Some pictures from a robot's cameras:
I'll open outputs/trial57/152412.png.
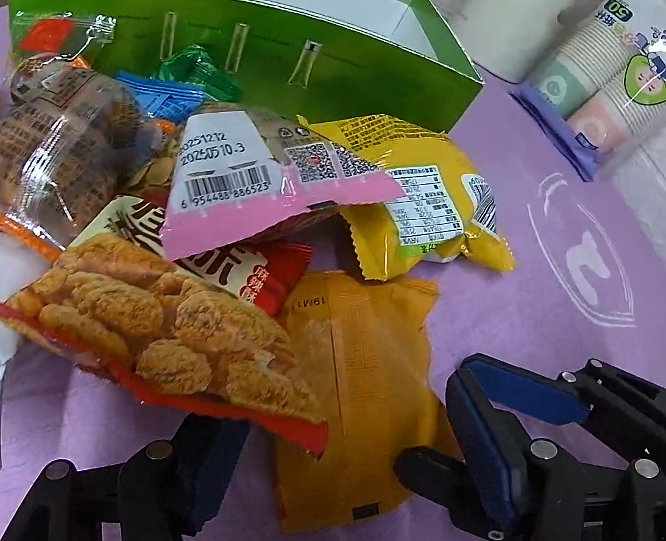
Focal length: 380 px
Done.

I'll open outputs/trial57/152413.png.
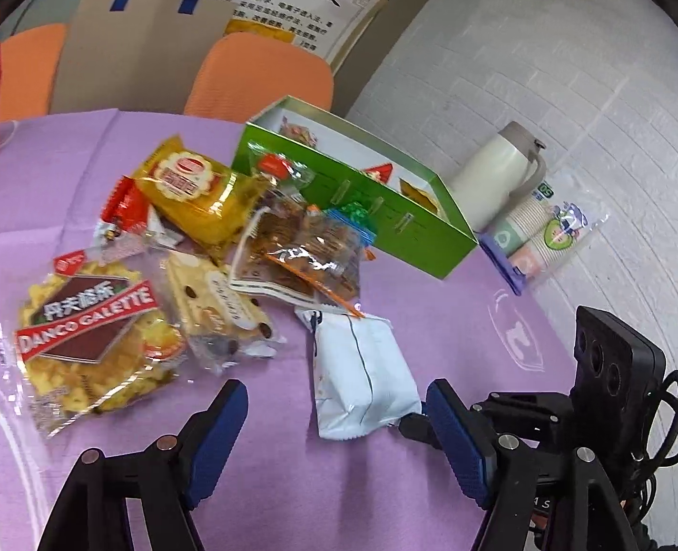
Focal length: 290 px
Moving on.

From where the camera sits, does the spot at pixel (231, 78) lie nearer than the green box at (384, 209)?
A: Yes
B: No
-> B: No
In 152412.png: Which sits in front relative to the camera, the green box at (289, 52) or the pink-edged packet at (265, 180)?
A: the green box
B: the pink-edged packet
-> B: the pink-edged packet
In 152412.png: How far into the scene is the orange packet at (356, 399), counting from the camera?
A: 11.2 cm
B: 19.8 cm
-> A: 11.2 cm
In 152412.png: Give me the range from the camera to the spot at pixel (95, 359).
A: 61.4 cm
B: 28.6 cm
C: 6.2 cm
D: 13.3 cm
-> C: 6.2 cm
